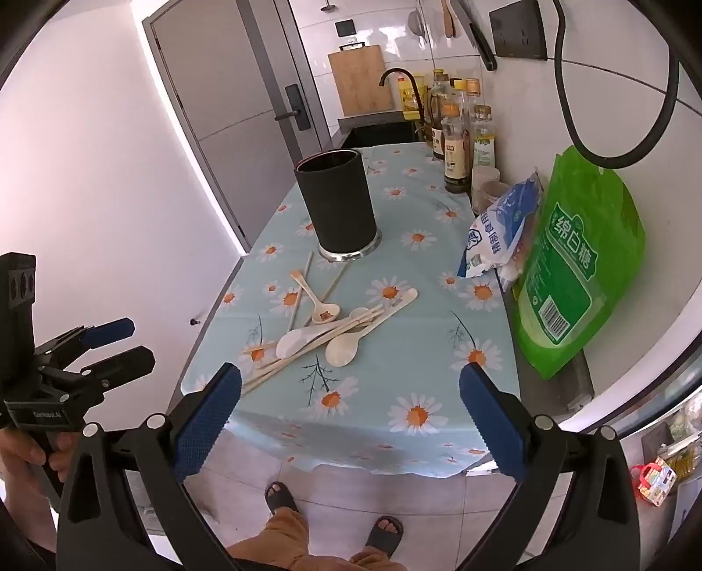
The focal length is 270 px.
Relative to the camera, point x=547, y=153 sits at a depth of 24.2 centimetres.
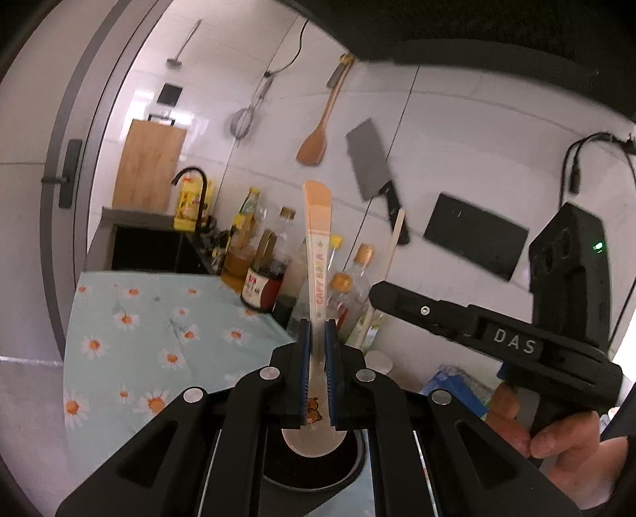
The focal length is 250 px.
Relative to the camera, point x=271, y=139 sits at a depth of 75.8 centimetres.
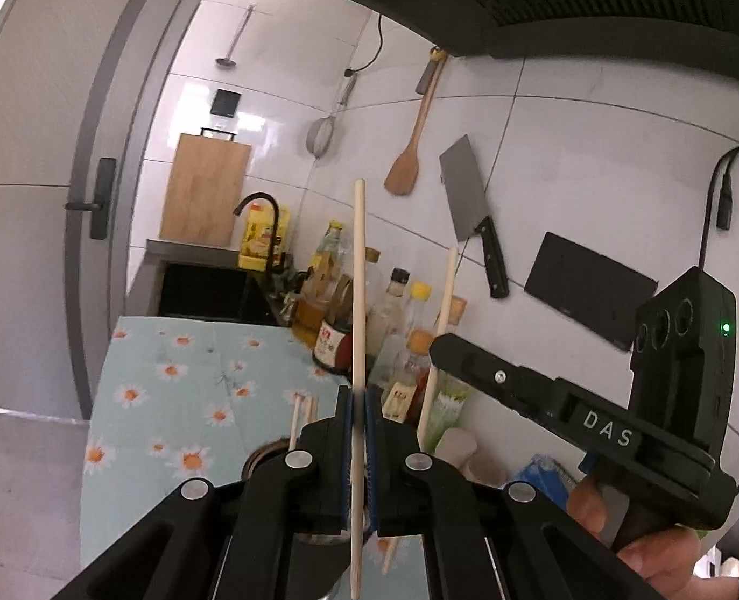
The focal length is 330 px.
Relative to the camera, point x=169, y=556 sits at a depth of 4.1 centimetres.
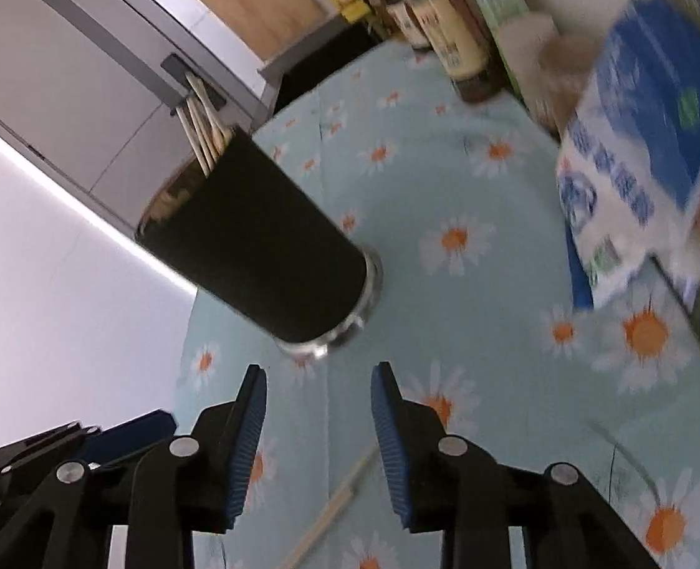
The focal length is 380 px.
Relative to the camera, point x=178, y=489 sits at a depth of 6.3 centimetres.
